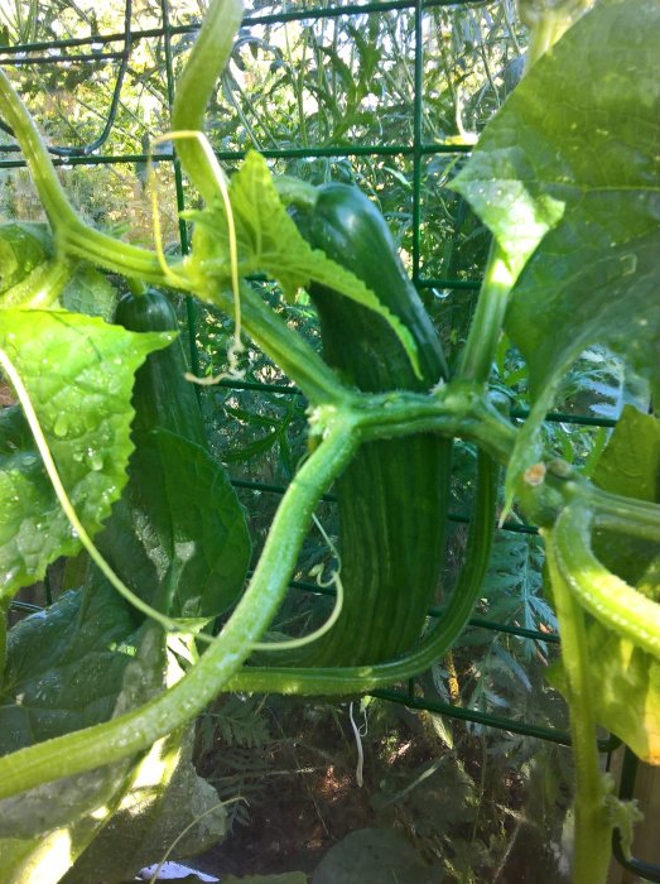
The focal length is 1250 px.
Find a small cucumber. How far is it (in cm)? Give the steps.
Position in the image: (160, 371)
Edge pixels: (139, 294), (179, 435)
Apparent size = sqrt((179 - 139)**2 + (435 - 294)**2) = 147 px
Physical size ~ 6.3 cm
Distance = focal length * physical size / apparent size = 1250 * 6.3 / 147 = 53.6 cm
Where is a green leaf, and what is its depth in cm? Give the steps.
Position in the image: (279, 246)
Edge pixels: (216, 206), (418, 363)
Apparent size = sqrt((418 - 216)**2 + (363 - 206)**2) = 256 px
Physical size ~ 9.2 cm
Distance = focal length * physical size / apparent size = 1250 * 9.2 / 256 = 44.9 cm
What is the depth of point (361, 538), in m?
0.52
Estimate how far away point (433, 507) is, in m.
0.51
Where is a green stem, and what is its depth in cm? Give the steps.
Position in the image: (425, 645)
Edge pixels: (226, 688), (494, 532)
Apparent size = sqrt((494 - 226)**2 + (688 - 532)**2) = 310 px
Physical size ~ 12.9 cm
Distance = focal length * physical size / apparent size = 1250 * 12.9 / 310 = 52.0 cm
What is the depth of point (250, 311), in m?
0.48
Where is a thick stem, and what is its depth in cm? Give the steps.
Position in the image: (581, 735)
Edge pixels: (550, 533), (598, 882)
Apparent size = sqrt((598 - 550)**2 + (882 - 533)**2) = 352 px
Physical size ~ 13.2 cm
Distance = focal length * physical size / apparent size = 1250 * 13.2 / 352 = 46.9 cm
